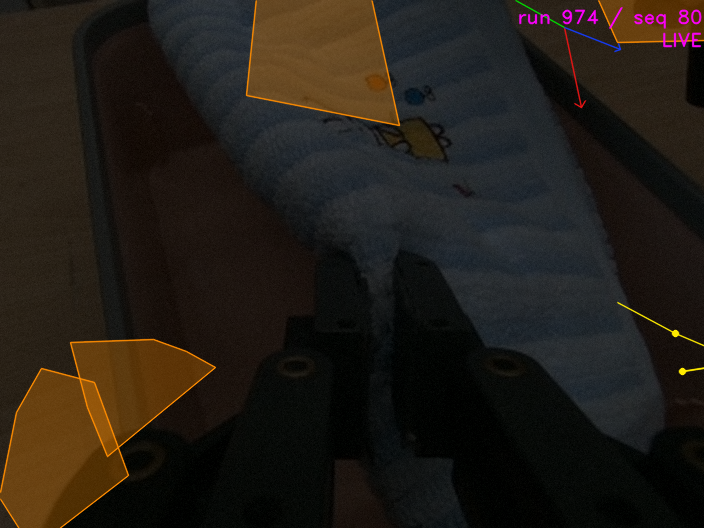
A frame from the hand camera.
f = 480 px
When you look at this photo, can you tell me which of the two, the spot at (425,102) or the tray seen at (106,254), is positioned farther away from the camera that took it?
the spot at (425,102)
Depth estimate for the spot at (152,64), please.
24.2 centimeters
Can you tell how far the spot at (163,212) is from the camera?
25.5 centimeters
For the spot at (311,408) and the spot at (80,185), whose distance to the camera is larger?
the spot at (80,185)
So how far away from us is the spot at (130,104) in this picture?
24.3 centimeters
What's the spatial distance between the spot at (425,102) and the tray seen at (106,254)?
12.4 centimeters
